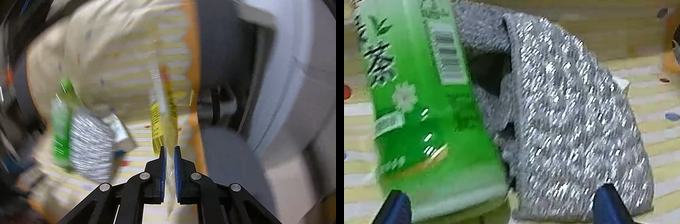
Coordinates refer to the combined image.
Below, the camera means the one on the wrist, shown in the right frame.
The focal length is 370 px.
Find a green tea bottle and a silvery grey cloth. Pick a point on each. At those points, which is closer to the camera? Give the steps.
Green tea bottle: at (417, 74), depth ~ 18.2 cm
Silvery grey cloth: at (561, 121), depth ~ 20.9 cm
Depths: 18.2 < 20.9
Closer to the camera: green tea bottle
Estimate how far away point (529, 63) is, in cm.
21.2
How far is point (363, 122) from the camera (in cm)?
29.2
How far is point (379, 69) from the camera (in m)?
0.184
